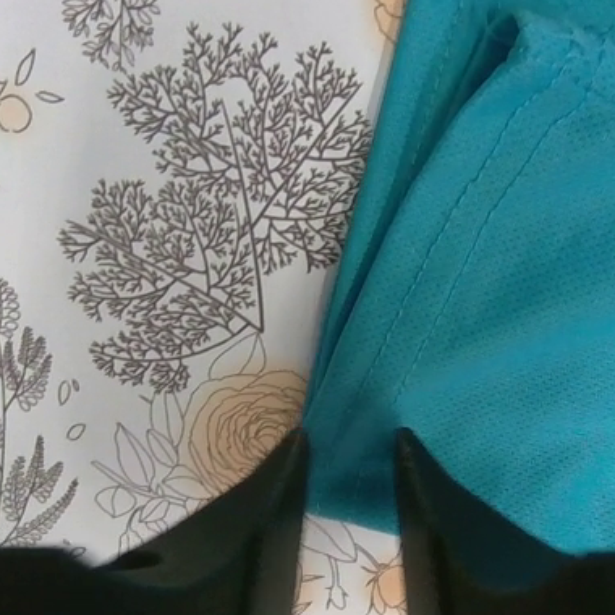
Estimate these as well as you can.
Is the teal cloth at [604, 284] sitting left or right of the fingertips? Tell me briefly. My answer: right.
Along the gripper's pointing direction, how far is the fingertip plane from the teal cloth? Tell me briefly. Roughly 20 millimetres.
